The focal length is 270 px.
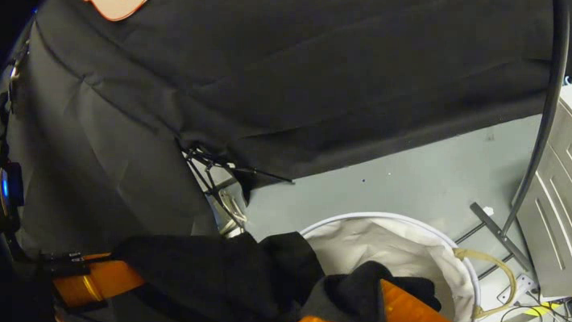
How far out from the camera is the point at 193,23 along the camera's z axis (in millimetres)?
603

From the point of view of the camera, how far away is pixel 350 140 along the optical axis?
3.106ft

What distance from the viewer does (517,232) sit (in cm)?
57.1

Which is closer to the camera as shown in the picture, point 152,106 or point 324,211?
point 152,106

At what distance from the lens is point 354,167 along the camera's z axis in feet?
3.602

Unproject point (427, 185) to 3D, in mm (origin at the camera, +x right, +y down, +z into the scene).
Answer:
(541, 108, 881)

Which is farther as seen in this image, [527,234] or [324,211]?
[324,211]

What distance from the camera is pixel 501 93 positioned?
2.155 feet

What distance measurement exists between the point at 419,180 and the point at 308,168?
47.0 cm

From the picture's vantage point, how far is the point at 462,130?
83.1 cm

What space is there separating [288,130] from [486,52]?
74.7 centimetres

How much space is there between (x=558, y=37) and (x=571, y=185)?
13.58 inches

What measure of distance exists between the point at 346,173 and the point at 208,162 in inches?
23.69

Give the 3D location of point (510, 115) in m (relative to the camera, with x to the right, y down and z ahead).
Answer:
(0.854, -0.221, 0.705)

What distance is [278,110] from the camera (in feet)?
2.796

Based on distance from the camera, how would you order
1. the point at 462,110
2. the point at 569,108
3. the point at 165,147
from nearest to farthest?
the point at 569,108
the point at 462,110
the point at 165,147

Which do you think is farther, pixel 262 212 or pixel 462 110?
pixel 262 212

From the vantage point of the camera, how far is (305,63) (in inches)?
27.63

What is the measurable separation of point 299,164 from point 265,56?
1.792ft

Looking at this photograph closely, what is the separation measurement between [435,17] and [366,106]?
0.405 metres

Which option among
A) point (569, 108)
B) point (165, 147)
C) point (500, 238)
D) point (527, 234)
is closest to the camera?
point (569, 108)

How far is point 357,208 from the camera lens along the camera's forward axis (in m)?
0.978

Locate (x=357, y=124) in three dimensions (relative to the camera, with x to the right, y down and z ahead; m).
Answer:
(0.250, -0.148, 0.882)
